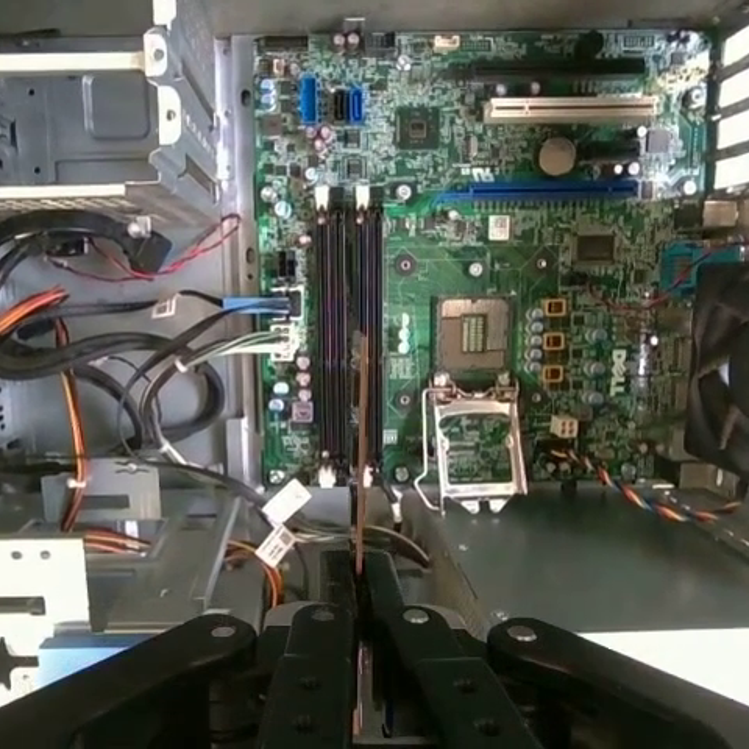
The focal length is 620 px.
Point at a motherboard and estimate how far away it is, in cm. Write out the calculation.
Location: (481, 198)
Edges: (480, 497), (482, 35)
Span in the image = sqrt((482 - 480)^2 + (497 - 35)^2) = 462 px
Actual span ≈ 24.3 cm
Distance = focal length * actual span / span in the image = 620 * 24.3 / 462 = 32.6 cm
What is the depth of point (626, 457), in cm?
35.6
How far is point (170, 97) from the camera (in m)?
0.187
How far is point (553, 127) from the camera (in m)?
0.325
